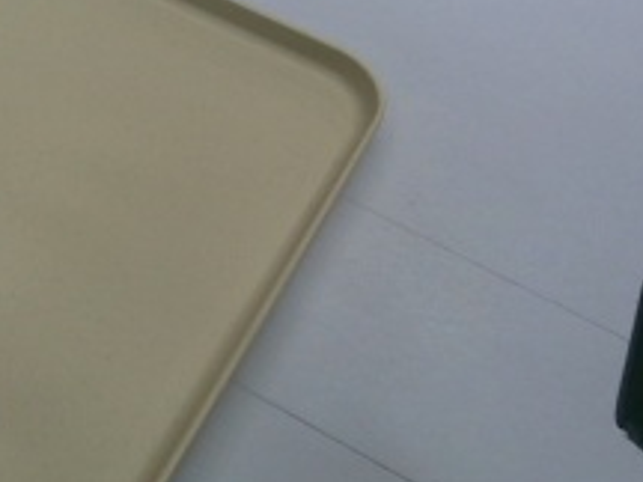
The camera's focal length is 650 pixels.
Give the depth of point (x=433, y=340) relative to the camera.
24.8 centimetres
whether point (x=424, y=266) is farther from the viewer than point (x=394, y=55)
Reply YES or NO.
NO
Which one's nearer, point (x=587, y=325) or point (x=266, y=382)?
point (x=266, y=382)
How far off is point (x=114, y=165) from whoever took this picture?
25.3 centimetres
What distance separates point (x=123, y=447) from the camera?
19.5 centimetres
What is the Euclidean distance between point (x=394, y=55) and point (x=266, y=382)?
18.6 centimetres
